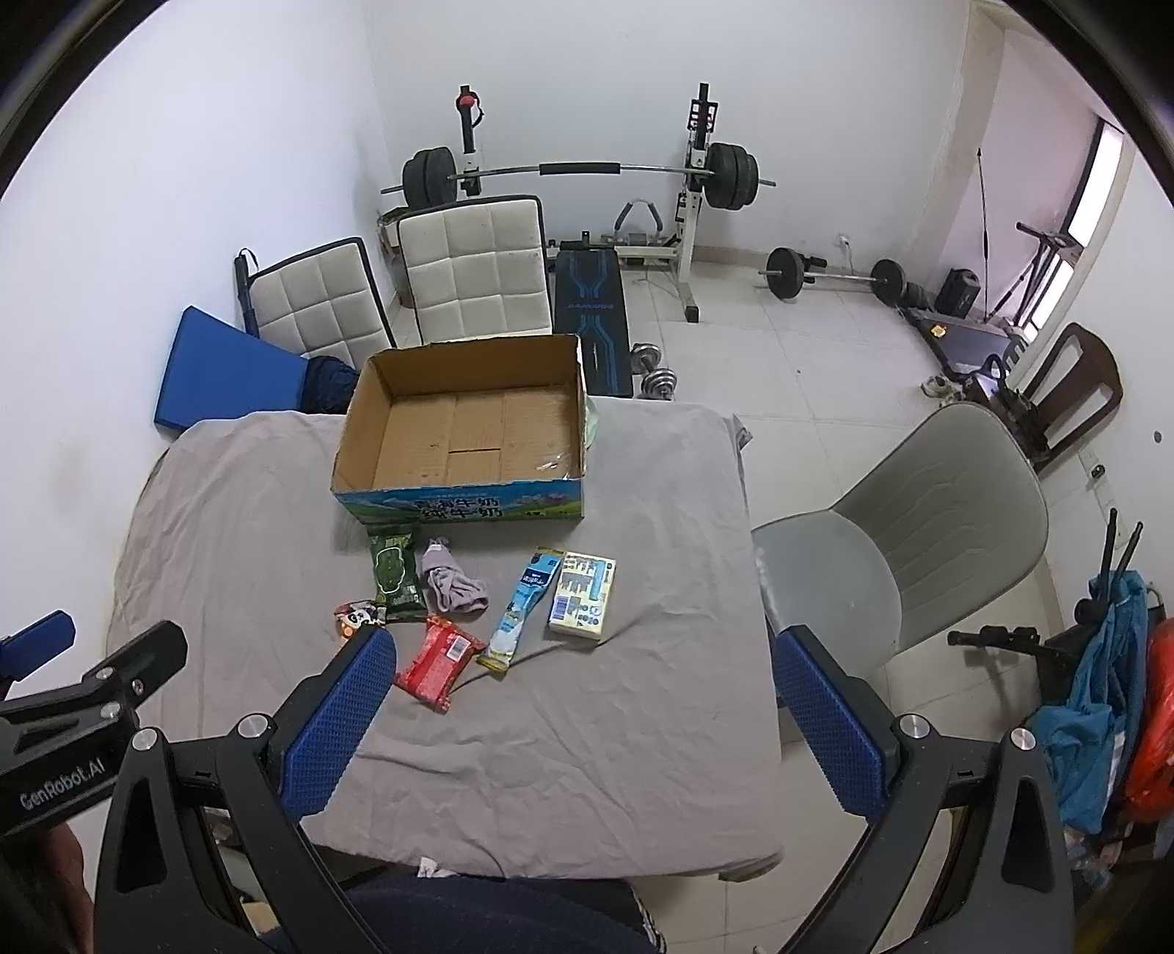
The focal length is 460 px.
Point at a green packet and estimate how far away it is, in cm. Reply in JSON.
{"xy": [395, 569], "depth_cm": 53.8}
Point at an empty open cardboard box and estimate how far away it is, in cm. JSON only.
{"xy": [470, 441], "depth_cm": 67.1}
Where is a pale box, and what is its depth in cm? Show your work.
Position in the image: (582, 595)
Opposite edges: (573, 635), (590, 556)
Apparent span = √((590 − 573)² + (635 − 556)²) = 81 px
Real span ≈ 9.6 cm
Depth = focal length × real span / apparent span = 460 × 9.6 / 81 = 54.5 cm
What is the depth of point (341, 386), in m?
1.097
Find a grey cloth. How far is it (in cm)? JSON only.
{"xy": [632, 734], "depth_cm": 46.0}
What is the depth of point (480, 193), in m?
1.753
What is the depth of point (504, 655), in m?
0.499
